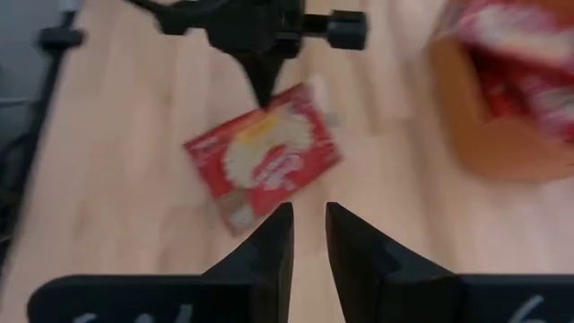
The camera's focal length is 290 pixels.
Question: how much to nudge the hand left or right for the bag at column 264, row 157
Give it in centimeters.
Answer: Left by 3.1 cm.

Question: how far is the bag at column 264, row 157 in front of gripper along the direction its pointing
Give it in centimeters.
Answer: 19.3 cm.

